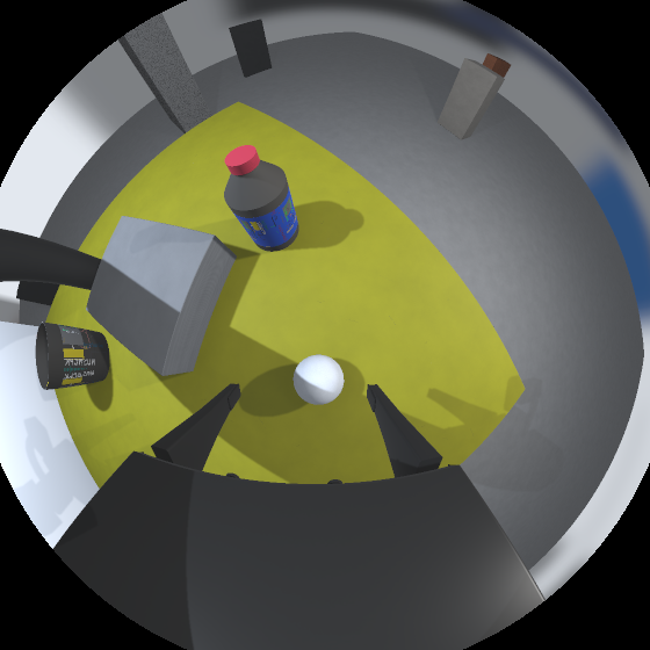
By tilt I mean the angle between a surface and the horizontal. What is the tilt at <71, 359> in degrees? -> 88 degrees
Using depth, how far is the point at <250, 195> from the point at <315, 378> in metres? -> 0.190 m
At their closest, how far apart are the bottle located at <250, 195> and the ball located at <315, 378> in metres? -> 0.148 m
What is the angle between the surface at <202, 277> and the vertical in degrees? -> 0 degrees
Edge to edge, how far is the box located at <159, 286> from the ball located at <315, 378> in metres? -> 0.142 m
